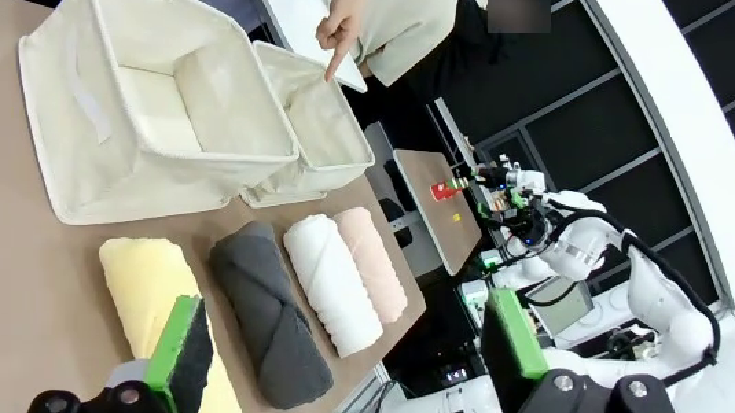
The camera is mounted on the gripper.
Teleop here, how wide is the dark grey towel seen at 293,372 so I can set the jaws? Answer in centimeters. approximately 6.8 centimeters
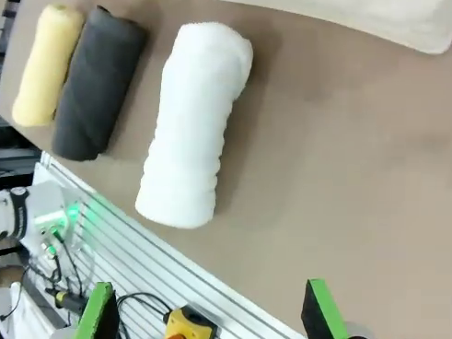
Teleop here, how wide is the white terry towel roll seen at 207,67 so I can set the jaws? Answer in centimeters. approximately 6.8 centimeters
